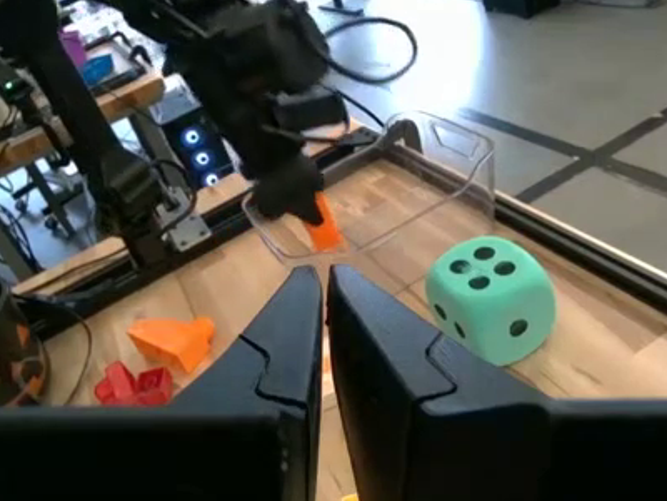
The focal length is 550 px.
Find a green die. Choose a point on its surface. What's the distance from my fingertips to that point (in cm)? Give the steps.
Where the fingertips would meet: at (333, 296), depth ≈ 10.9 cm
Green die: at (489, 288), depth ≈ 43.6 cm
Ahead = object depth - fingertip depth = 43.6 - 10.9 = 32.7 cm
Right of the fingertips ≈ 15.7 cm
Down from the fingertips ≈ 5.0 cm
Total distance = sqrt(ahead^2 + right^2 + down^2) = sqrt(32.7^2 + 15.7^2 + 5.0^2) = 36.6 cm
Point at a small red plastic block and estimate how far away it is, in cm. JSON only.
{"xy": [155, 379], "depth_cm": 55.8}
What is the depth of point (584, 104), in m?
2.38
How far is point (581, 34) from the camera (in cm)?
294.3
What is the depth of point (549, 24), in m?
3.19
